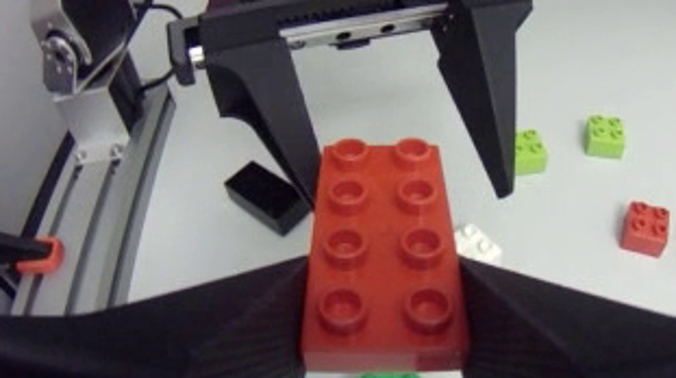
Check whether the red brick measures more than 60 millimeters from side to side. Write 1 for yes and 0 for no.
0
